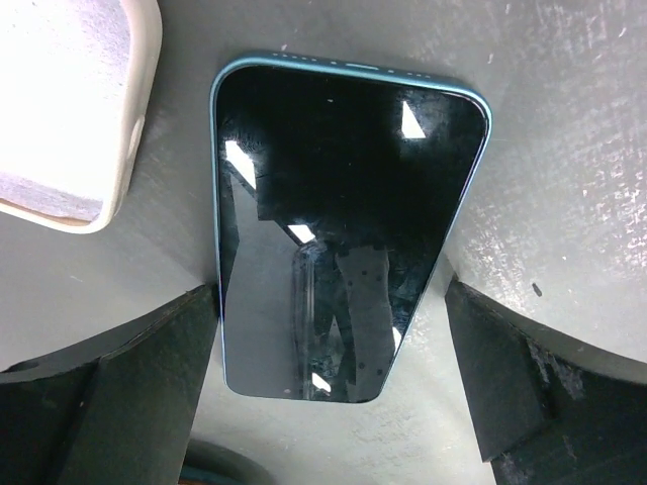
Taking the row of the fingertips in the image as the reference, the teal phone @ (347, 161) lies above it.
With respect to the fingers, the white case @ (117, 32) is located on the left.
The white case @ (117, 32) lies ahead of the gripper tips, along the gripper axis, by 0.4 in.
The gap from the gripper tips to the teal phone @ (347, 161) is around 2.4 in.
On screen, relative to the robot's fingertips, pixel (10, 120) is higher.
